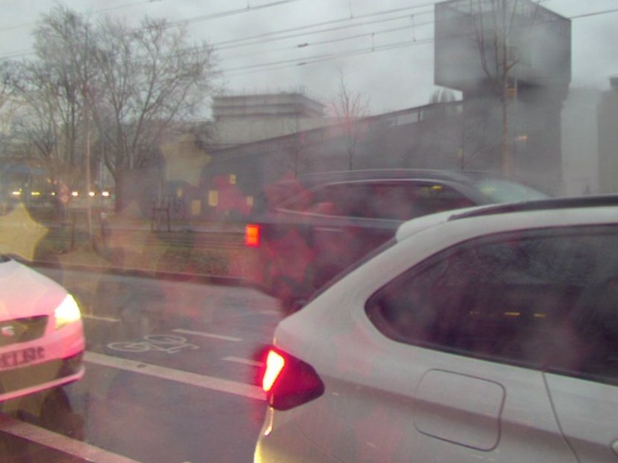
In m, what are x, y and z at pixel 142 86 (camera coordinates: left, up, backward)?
(16.15, 13.68, -71.04)

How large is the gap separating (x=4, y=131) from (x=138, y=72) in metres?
15.0

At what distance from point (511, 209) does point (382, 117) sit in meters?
46.2

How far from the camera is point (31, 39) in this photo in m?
74.6

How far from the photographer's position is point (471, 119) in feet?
143

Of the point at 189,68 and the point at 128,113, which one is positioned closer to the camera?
the point at 128,113

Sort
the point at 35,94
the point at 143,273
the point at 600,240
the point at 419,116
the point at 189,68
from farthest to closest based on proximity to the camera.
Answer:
the point at 189,68, the point at 35,94, the point at 419,116, the point at 143,273, the point at 600,240

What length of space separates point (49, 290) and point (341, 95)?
2079 cm

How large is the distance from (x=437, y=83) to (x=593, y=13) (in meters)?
44.1

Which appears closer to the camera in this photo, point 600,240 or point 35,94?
point 600,240

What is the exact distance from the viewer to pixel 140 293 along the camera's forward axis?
446 inches

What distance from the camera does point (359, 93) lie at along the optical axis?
2576 cm

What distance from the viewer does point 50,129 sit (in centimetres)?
7020

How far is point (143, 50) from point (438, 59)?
40.7 m

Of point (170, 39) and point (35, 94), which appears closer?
point (35, 94)

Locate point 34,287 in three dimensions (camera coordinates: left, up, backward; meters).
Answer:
(2.01, -0.40, -5.40)

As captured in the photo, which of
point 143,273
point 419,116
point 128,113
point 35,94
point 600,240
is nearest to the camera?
point 600,240

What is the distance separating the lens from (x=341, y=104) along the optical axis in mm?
25759

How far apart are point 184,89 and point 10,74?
675 inches

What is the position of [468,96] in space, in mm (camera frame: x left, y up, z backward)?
(-10112, 8390, -47511)

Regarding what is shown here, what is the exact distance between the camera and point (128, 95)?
72.0 metres

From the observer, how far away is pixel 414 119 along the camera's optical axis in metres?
46.1

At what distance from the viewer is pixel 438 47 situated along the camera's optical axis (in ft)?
147
